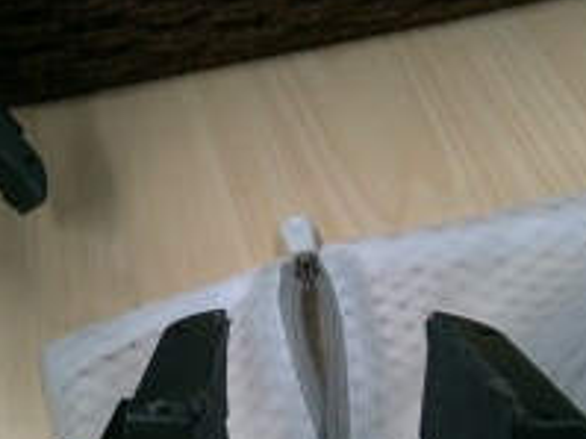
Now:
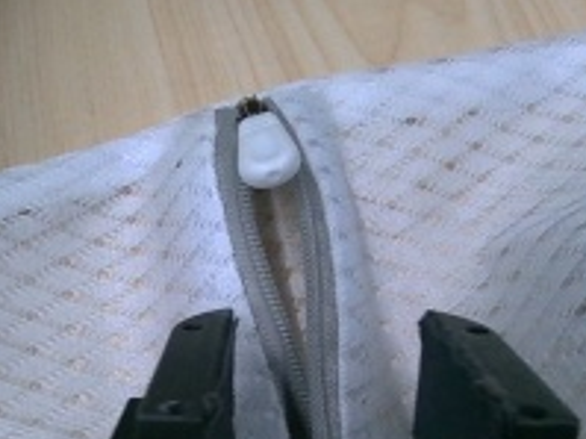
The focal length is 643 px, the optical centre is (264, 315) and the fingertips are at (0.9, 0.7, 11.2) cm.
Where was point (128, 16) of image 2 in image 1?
[214, 191]
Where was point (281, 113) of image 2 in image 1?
[324, 269]
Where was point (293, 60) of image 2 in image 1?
[331, 222]
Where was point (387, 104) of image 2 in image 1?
[399, 260]
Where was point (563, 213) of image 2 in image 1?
[525, 336]
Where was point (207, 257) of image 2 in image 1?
[275, 365]
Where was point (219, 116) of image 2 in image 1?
[282, 269]
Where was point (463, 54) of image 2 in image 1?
[452, 224]
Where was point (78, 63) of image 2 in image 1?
[182, 228]
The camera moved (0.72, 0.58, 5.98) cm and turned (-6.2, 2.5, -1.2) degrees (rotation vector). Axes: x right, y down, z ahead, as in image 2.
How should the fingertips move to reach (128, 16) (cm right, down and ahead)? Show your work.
Same point in image 1: (214, 191)
Lens distortion: small
With the camera's turn undone = (214, 191) rotated by (6.2, -2.5, 1.2) degrees = (187, 115)
Disparity in y = 115 − 16 = 99 px
Pixels from centre = 115 − 315 = -200 px
Depth = (focal length × move down − pixels from centre × move ahead) / disparity = (643 × 0.58 − (-200) × 5.98) / 99 = (372.94 − (-1196)) / 99 = 1568.94 / 99 = 15.8 cm
Right of the camera = (x − centre x) × depth / focal length = (128 − 264) × 15.8 / 643 = -3.3 cm
Down from the camera = (y − centre y) × depth / focal length = (16 − 315) × 15.8 / 643 = -7.3 cm
Offset = (right, down, depth) − fingertips = (-3.3, -7.3, 15.8) − (0.9, 0.7, 11.2) = (-4.2, -8.0, 4.6) cm
Would closing now pinch that exact spot? no
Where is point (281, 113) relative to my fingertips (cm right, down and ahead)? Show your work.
Same point in image 1: (324, 269)
Lens distortion: small
With the camera's turn undone = (324, 269) rotated by (6.2, -2.5, 1.2) degrees = (298, 199)
Disparity in y = 199 − 113 = 86 px
Pixels from centre = 199 − 315 = -116 px
Depth = (focal length × move down − pixels from centre × move ahead) / disparity = (643 × 0.58 − (-116) × 5.98) / 86 = (372.94 − (-693.68)) / 86 = 1066.62 / 86 = 12.4 cm
Right of the camera = (x − centre x) × depth / focal length = (281 − 264) × 12.4 / 643 = 0.3 cm
Down from the camera = (y − centre y) × depth / focal length = (113 − 315) × 12.4 / 643 = -3.9 cm
Offset = (right, down, depth) − fingertips = (0.3, -3.9, 12.4) − (0.9, 0.7, 11.2) = (-0.6, -4.6, 1.2) cm
Would closing now pinch that exact spot? no
